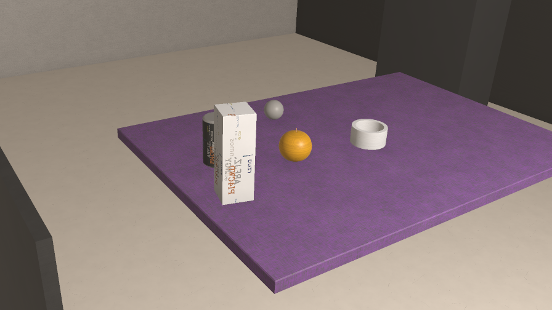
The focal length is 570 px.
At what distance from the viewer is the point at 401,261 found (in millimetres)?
2299

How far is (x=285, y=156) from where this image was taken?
1386 mm

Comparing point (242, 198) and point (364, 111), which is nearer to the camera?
point (242, 198)

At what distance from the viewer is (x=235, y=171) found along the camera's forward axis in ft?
3.892

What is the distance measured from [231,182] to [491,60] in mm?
1591

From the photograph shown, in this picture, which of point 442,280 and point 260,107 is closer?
point 260,107

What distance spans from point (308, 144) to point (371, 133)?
0.197 metres

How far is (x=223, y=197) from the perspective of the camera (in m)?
1.203

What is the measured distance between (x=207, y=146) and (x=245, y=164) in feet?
0.598

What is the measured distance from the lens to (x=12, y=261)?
3.147ft

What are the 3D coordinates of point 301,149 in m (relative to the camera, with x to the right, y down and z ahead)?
(0.062, -0.014, 1.368)

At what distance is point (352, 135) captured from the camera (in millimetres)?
1515

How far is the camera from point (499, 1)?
222.5 centimetres

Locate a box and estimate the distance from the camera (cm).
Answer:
[234,152], 116.4 cm

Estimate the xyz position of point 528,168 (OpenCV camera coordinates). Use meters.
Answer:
(0.639, 0.035, 1.438)

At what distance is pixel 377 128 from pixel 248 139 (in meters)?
0.510

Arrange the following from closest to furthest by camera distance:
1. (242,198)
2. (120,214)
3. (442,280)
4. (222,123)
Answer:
(222,123)
(242,198)
(442,280)
(120,214)

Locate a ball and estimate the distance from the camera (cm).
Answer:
(273, 109), 161.0 cm

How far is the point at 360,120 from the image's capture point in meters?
1.548
